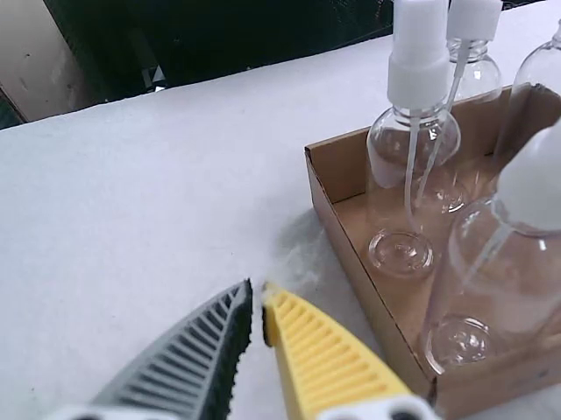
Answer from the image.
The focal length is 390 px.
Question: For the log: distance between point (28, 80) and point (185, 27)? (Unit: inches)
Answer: 27.5 in.

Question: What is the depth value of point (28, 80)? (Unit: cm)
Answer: 103.8 cm.

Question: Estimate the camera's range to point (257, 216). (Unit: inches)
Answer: 10.4 in.

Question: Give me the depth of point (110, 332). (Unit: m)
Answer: 0.226 m.

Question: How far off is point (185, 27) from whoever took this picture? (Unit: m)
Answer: 0.582 m.

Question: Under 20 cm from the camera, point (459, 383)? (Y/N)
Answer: Y.

